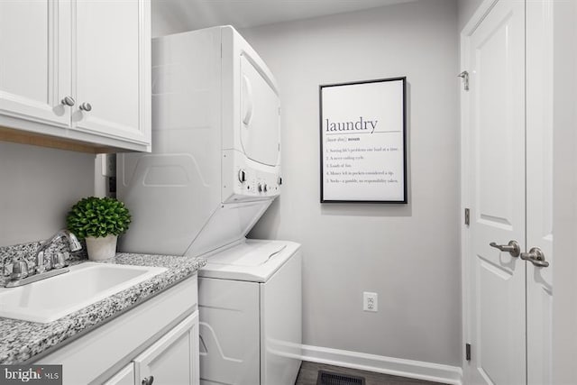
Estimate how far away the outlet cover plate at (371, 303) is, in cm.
200.8
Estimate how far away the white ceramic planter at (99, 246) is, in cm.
129.5
